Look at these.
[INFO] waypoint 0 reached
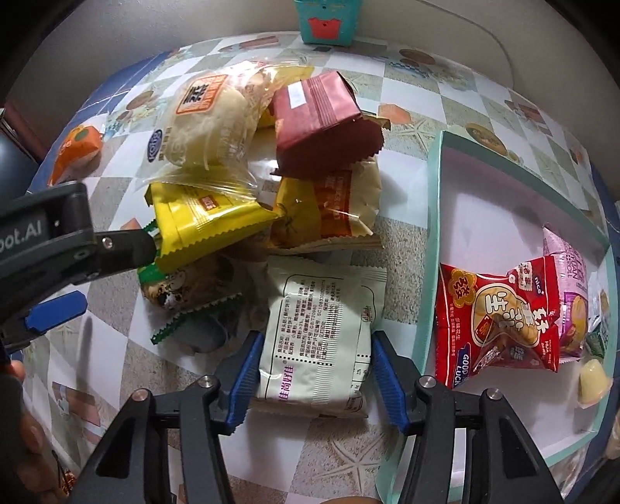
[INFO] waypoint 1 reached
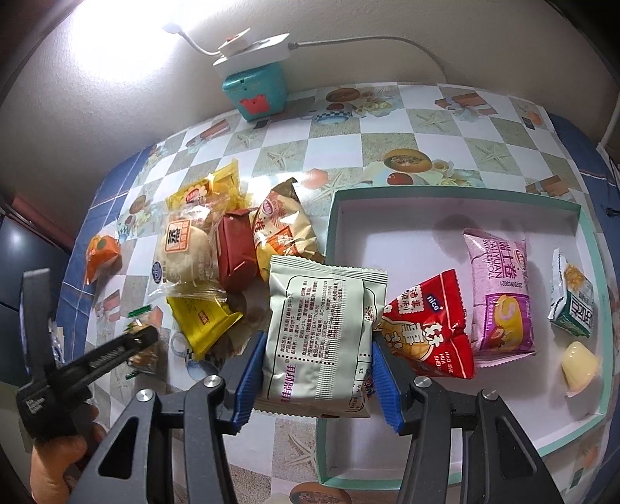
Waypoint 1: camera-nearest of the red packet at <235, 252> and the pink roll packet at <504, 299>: the pink roll packet
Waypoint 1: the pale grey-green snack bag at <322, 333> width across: 48 millimetres
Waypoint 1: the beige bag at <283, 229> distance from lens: 188 millimetres
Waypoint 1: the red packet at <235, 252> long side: 71 millimetres
